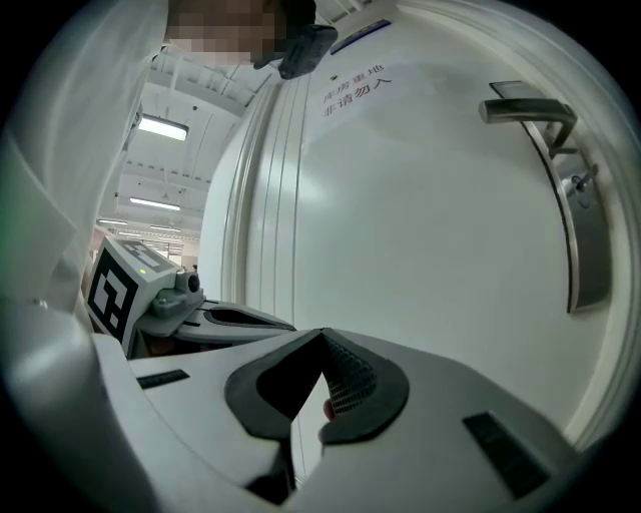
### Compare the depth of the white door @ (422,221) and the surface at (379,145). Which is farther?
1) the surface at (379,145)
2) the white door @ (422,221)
1

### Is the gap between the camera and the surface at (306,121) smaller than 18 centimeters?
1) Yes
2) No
2

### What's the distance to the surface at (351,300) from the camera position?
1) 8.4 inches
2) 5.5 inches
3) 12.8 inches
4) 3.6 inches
1

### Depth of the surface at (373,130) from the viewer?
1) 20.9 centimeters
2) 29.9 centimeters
1

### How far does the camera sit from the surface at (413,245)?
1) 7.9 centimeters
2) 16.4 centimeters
2

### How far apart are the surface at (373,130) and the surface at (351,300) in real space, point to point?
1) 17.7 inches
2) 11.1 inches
2

